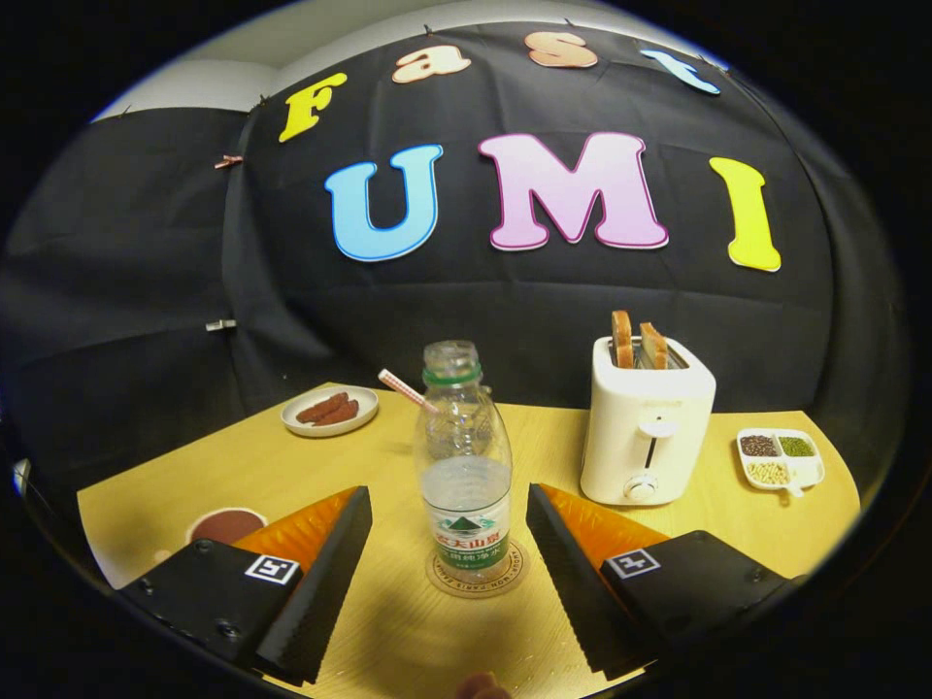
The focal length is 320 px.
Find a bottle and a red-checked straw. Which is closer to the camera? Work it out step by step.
Bottle: at (464, 462), depth ≈ 15.3 cm
Red-checked straw: at (386, 377), depth ≈ 35.9 cm
Compare the depths: 15.3 < 35.9
Answer: bottle
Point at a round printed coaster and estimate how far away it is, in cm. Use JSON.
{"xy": [473, 590], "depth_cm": 18.5}
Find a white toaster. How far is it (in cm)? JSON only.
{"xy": [649, 401], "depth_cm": 22.1}
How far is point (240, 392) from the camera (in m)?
0.96
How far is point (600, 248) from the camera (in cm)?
48.7
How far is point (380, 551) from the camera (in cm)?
24.6
